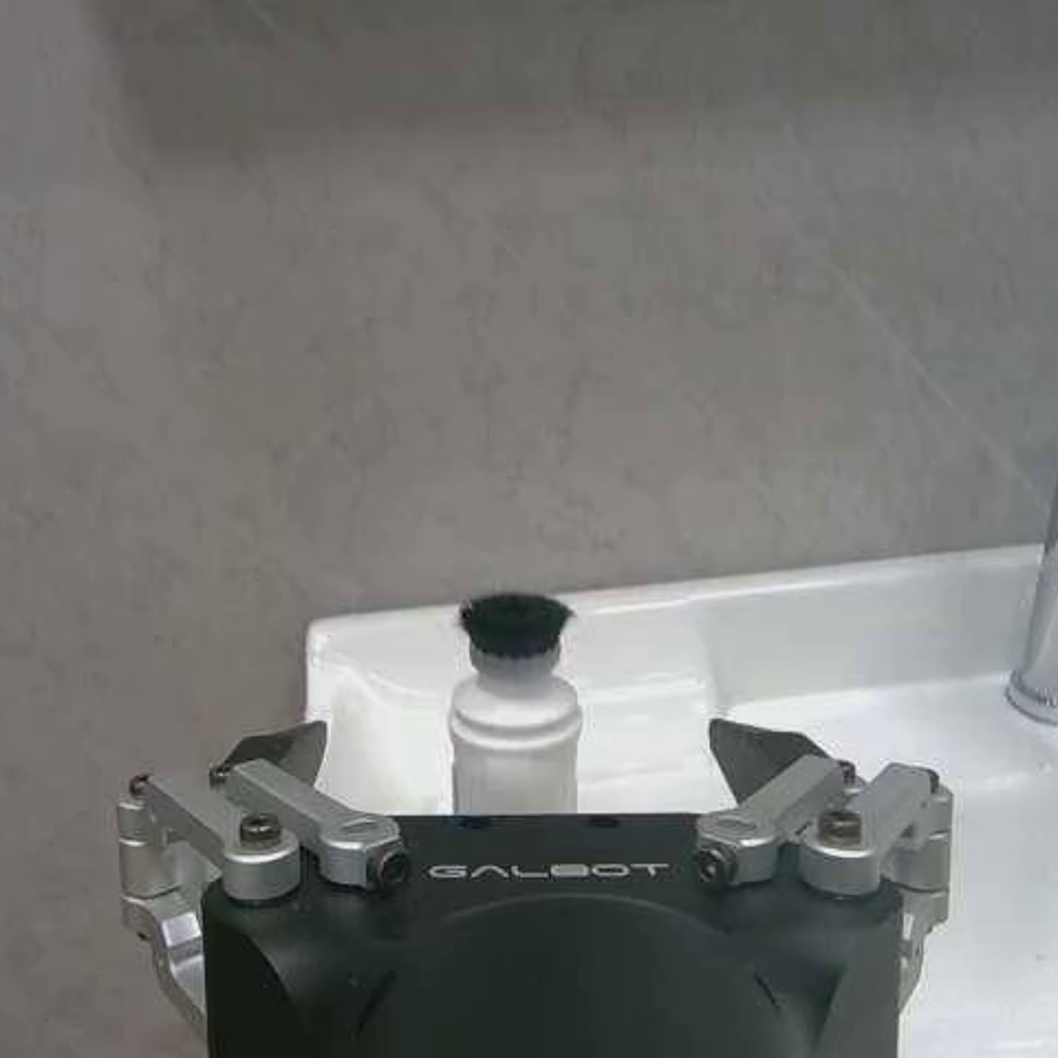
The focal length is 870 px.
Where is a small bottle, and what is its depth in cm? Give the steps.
Location: (519, 717)
Opposite edges: (452, 705), (578, 705)
Size in the image = 578 − 452 = 126 px
Actual size ≈ 3.6 cm
Distance from the camera = focal length × actual size ÷ size in the image = 870 × 3.6 ÷ 126 = 24.9 cm
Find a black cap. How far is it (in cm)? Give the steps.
Location: (508, 627)
Opposite edges: (463, 625), (563, 625)
Size in the image = 563 − 463 = 100 px
Actual size ≈ 2.8 cm
Distance from the camera = focal length × actual size ÷ size in the image = 870 × 2.8 ÷ 100 = 24.4 cm
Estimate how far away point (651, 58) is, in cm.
41.2
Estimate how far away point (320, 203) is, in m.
0.420
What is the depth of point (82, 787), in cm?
49.9
